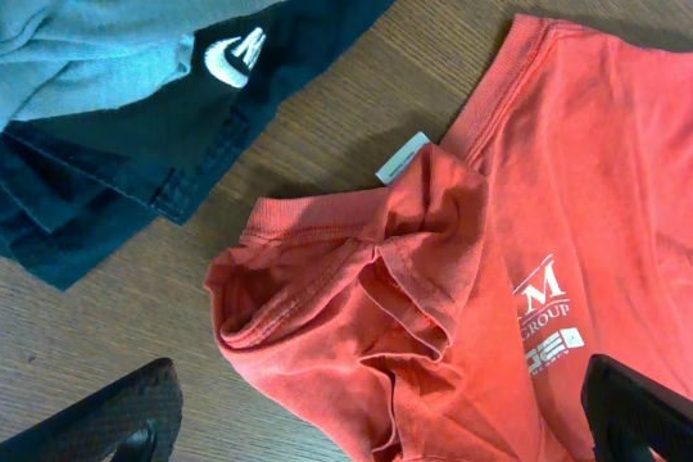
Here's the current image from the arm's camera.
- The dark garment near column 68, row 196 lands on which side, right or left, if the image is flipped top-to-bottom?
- left
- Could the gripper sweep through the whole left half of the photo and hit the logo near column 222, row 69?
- yes
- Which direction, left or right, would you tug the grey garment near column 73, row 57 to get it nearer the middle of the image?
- right
